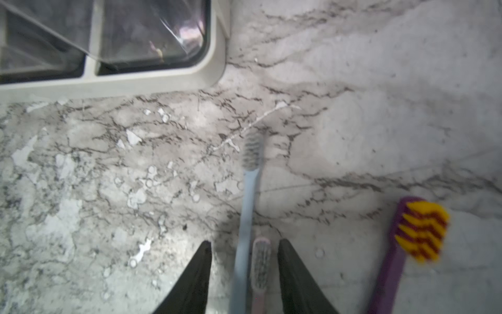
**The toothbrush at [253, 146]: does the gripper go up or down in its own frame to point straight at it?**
Up.

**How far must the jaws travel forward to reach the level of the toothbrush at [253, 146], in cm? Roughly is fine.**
3 centimetres.

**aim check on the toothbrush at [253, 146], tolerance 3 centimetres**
no

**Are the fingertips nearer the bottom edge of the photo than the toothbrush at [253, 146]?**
Yes.

